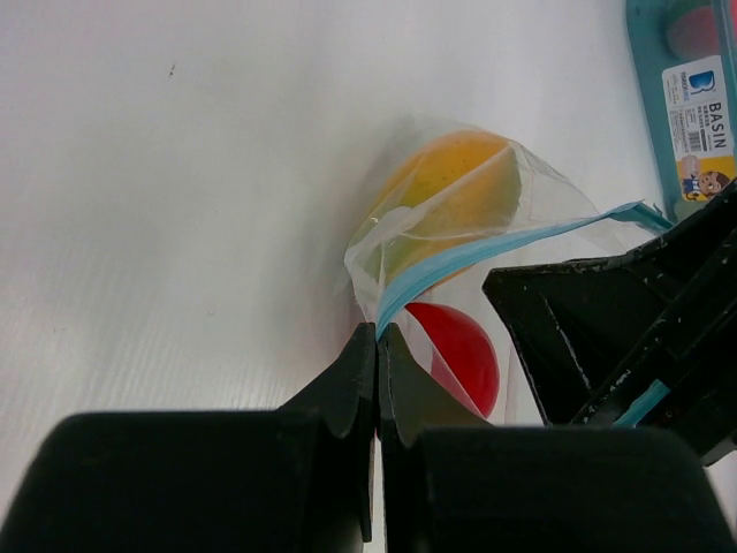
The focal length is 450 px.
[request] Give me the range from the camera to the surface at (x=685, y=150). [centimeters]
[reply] 40.5 centimeters.
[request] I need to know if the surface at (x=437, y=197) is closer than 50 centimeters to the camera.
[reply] Yes.
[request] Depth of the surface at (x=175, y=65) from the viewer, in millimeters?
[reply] 210 millimeters.
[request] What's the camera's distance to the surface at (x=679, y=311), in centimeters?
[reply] 11.1 centimeters.
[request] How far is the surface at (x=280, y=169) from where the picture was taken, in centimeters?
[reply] 23.8 centimeters.
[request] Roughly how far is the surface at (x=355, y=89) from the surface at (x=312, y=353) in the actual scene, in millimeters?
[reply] 154 millimeters.
